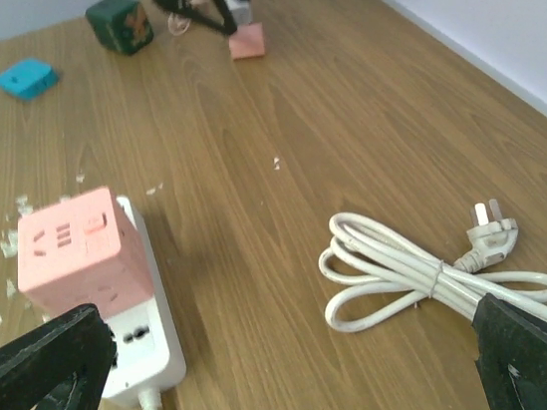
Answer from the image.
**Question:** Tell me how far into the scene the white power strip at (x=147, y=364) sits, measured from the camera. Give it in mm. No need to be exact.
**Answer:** 243

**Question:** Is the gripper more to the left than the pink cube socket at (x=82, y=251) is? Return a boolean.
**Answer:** false

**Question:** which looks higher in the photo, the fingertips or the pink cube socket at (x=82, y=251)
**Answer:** the pink cube socket at (x=82, y=251)

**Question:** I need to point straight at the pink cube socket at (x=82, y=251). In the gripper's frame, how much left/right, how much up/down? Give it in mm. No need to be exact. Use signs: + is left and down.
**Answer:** [123, 61]

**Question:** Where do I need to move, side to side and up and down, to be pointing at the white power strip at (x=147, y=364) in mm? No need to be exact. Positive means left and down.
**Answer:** [90, 133]

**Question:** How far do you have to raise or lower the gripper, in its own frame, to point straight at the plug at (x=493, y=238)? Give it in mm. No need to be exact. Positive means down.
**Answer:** 84

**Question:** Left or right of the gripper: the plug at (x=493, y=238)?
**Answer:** right

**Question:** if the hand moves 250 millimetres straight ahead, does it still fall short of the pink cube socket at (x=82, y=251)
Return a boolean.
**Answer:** false

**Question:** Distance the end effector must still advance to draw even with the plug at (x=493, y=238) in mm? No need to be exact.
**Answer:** 166

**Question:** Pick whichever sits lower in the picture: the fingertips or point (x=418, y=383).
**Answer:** point (x=418, y=383)

